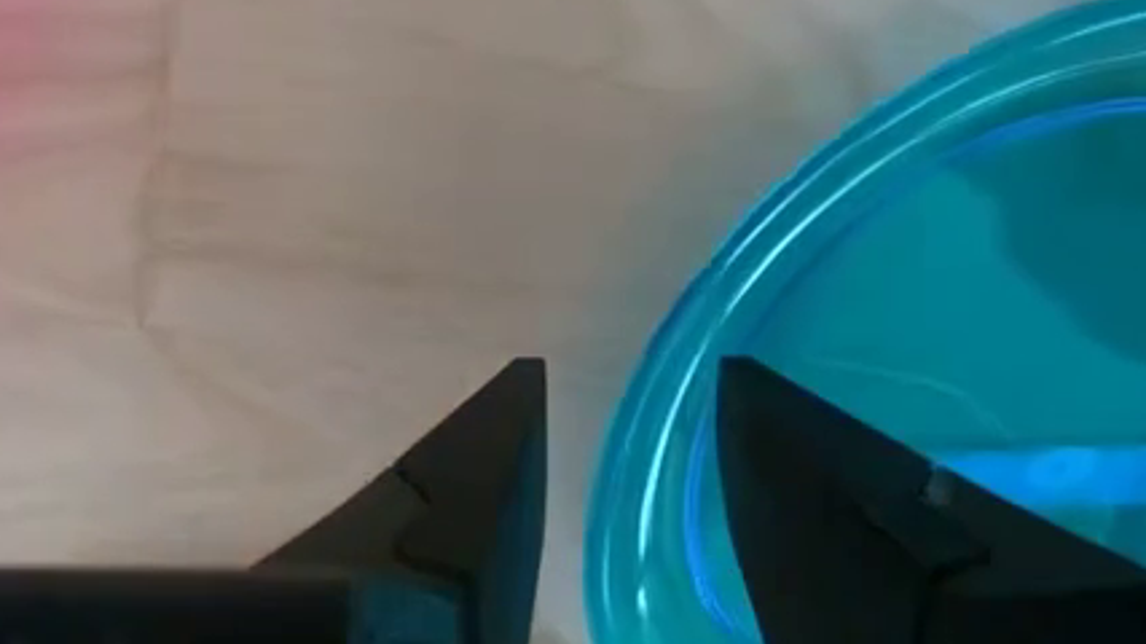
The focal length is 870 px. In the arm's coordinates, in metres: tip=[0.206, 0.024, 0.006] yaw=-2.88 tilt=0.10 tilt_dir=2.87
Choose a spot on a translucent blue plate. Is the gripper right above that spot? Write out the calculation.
Translucent blue plate: pixel (1066, 272)
Spot straight below the gripper: (611, 333)
Error right in the image: about 0.064 m
Error up in the image: about 0.009 m
Image right, in the arm's axes = (cos(yaw), sin(yaw)) = (cos(-2.88), sin(-2.88)) = (-0.966, -0.259)
Image up, in the arm's axes = (-sin(yaw), cos(yaw)) = (0.259, -0.966)
Move = error right * image right + error up * image up = 0.064 * (-0.966, -0.259) + 0.009 * (0.259, -0.966) = (-0.059, -0.025) m
Target = tip + move = (0.206, 0.024) + (-0.059, -0.025) = (0.147, -0.001) m
Length of the move = sqrt((-0.059)^2 + (-0.025)^2) = 0.064 m
Lined up (within 0.02 m)? 0.064 >= 0.02, so no
